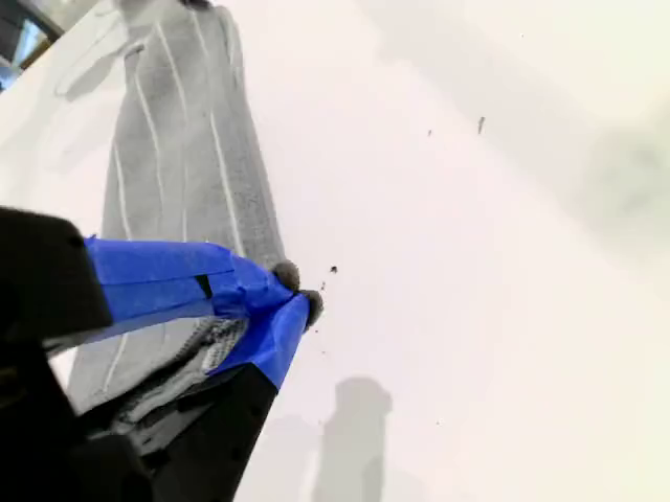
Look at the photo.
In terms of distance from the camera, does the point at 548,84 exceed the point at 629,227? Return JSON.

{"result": true}

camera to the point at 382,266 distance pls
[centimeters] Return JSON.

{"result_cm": 17}

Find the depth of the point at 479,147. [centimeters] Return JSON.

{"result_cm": 17}

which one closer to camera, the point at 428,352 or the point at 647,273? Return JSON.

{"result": "point at 647,273"}

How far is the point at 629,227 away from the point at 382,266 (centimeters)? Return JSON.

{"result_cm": 8}

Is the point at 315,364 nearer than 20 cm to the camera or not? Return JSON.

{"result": true}

